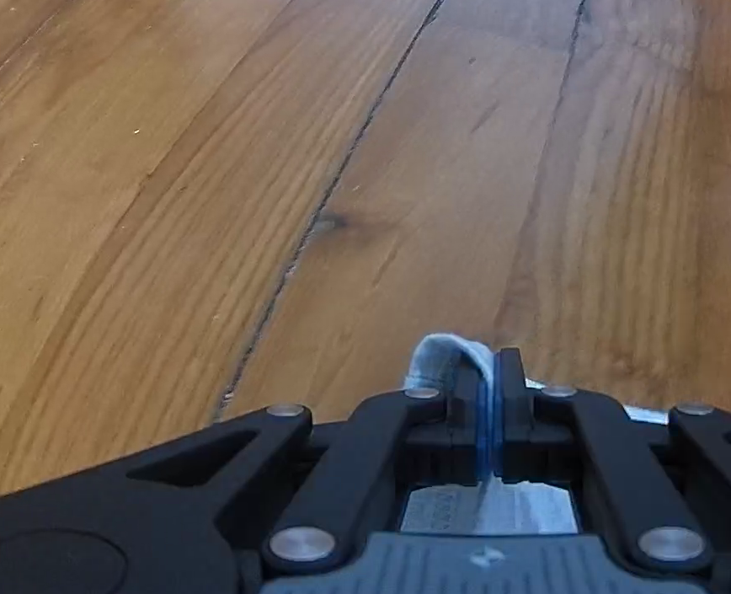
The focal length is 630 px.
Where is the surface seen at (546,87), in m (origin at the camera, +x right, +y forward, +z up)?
(0.067, 0.222, 0.079)

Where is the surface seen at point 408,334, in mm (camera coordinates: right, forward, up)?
(12, 173, -10)

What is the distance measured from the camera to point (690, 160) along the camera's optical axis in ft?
0.666

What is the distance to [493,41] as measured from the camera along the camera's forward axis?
0.237 metres

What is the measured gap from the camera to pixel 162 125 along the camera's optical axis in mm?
217

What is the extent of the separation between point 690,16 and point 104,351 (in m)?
0.285

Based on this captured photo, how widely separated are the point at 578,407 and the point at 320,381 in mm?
82

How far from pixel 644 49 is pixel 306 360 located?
193 mm

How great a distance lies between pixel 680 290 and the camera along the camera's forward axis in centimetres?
17.6

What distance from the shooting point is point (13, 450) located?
0.518 ft

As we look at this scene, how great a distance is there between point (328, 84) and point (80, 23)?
13.4 cm

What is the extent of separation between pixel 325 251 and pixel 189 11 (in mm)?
146

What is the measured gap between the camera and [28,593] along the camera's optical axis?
0.055 m

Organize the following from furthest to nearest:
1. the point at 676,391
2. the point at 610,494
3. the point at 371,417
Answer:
the point at 676,391 > the point at 371,417 > the point at 610,494

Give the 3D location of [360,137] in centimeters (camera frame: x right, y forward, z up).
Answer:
(-0.2, 21.1, 5.4)

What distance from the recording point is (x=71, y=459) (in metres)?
0.157

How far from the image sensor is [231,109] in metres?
0.220

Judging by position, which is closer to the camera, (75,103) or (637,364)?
(637,364)

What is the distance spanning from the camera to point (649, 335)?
0.169 meters

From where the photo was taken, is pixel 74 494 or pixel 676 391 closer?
pixel 74 494

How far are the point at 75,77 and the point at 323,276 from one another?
0.487ft

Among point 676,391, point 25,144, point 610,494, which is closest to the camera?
point 610,494

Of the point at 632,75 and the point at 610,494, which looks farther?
the point at 632,75
